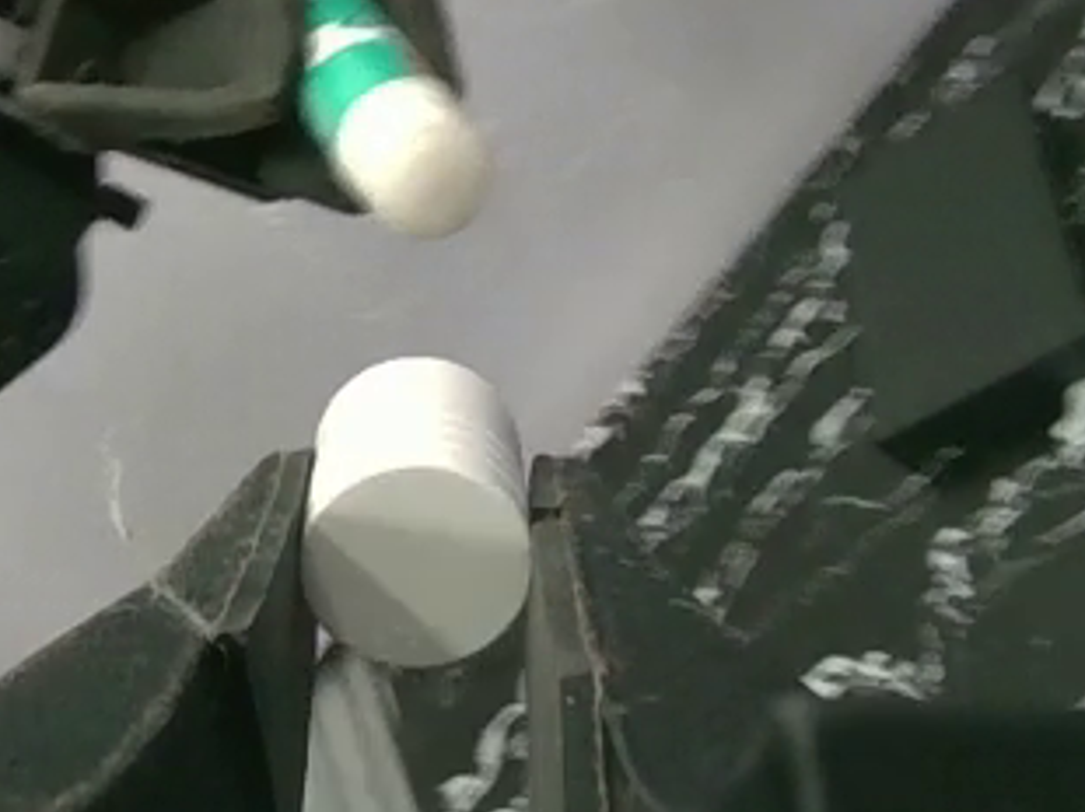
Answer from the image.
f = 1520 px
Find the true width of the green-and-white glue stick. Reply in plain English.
Looks like 1.9 cm.
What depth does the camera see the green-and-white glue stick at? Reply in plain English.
21.0 cm or so.
